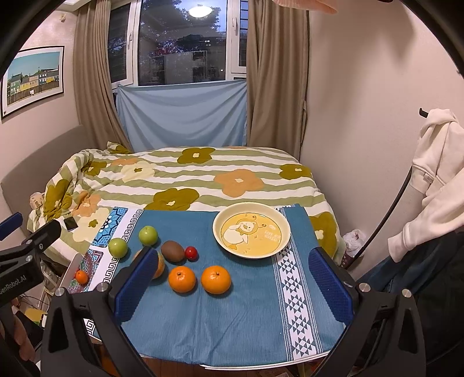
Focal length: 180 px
Tell me the distance from the viewpoint to the cherry tomato at (190, 251). No need to be exact.
~0.39 meters
How about the cream plate, does it exceed 0.4 meters across?
no
